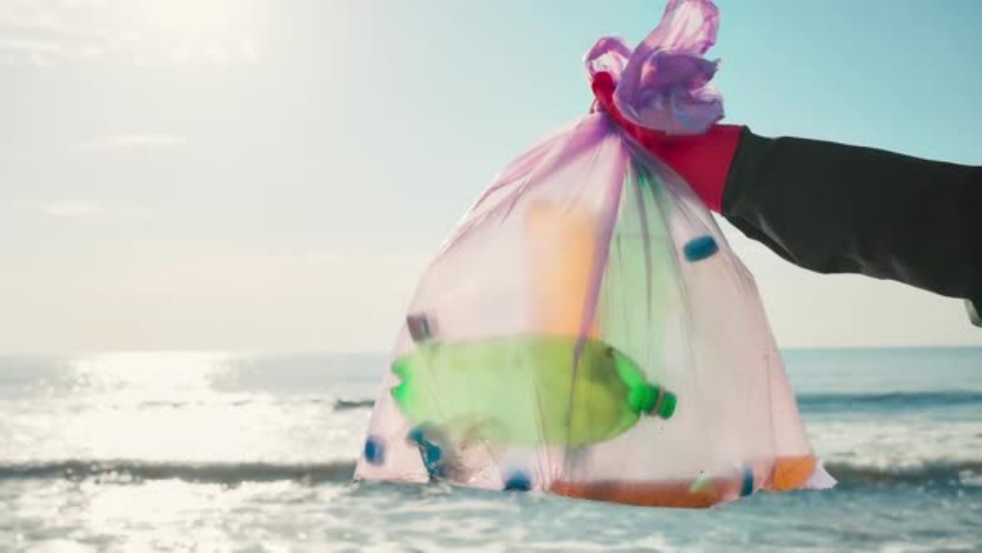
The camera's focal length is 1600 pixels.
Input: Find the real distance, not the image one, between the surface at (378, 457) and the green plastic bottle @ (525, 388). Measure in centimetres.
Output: Straight line: 22.9cm.
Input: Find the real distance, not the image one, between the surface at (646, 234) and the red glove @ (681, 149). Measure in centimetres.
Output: Straight line: 18.6cm.
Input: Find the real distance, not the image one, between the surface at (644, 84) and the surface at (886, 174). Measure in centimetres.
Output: Straight line: 33.8cm.
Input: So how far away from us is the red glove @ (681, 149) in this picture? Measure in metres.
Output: Looks like 1.706m.
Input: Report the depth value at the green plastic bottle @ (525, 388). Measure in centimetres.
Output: Close to 180.6cm.
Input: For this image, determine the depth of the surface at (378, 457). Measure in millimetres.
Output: Somewhere near 1925mm.
